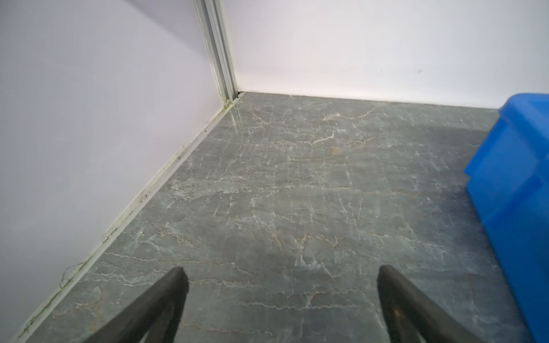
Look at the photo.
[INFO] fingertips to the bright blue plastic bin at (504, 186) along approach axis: 75 millimeters
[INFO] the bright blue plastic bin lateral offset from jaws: right by 193 millimeters
